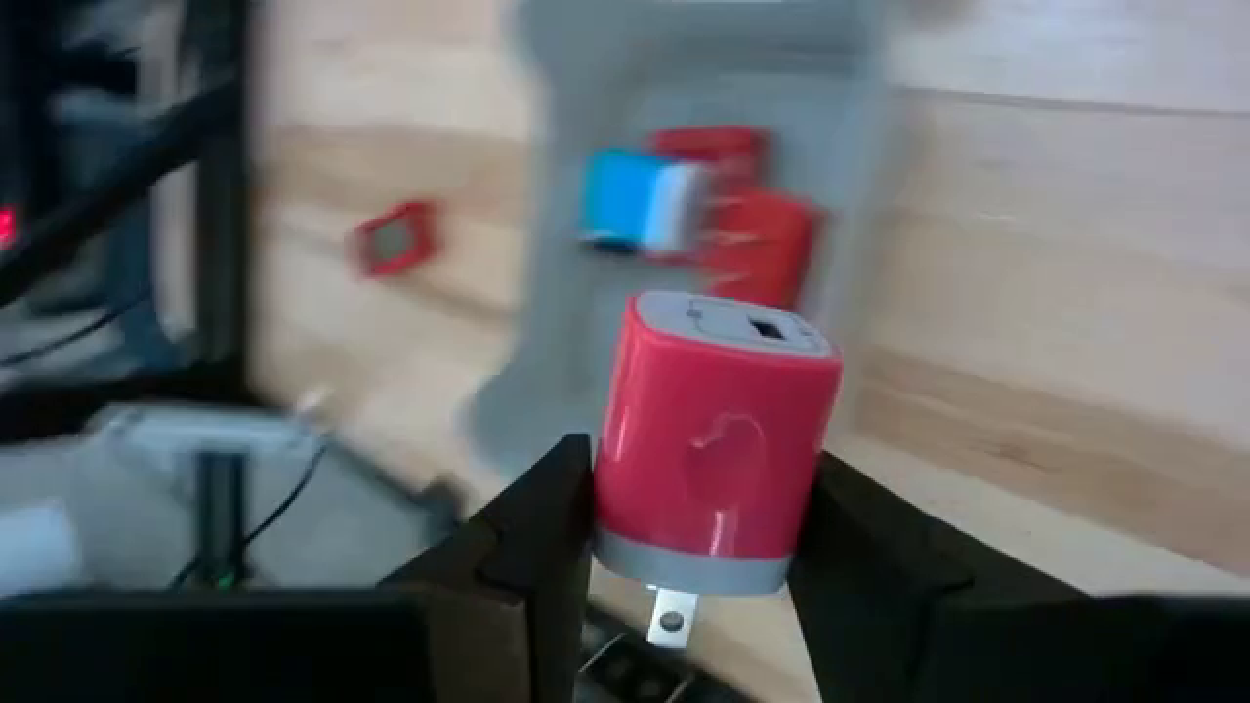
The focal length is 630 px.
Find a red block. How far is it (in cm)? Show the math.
Position in the image: (756, 247)
Edges: (707, 232), (806, 260)
Apparent size = √((806 − 707)² + (260 − 232)²) = 103 px
Real size ≈ 3.6 cm
Distance = focal length × real size ÷ apparent size = 630 × 3.6 ÷ 103 = 22.0 cm
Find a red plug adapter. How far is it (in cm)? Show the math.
Position in the image: (727, 377)
Edges: (599, 453), (807, 495)
Apparent size = √((807 − 599)² + (495 − 453)²) = 212 px
Real size ≈ 2.8 cm
Distance = focal length × real size ÷ apparent size = 630 × 2.8 ÷ 212 = 8.3 cm
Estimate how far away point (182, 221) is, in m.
0.537
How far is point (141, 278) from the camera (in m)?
0.634
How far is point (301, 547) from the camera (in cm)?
53.3
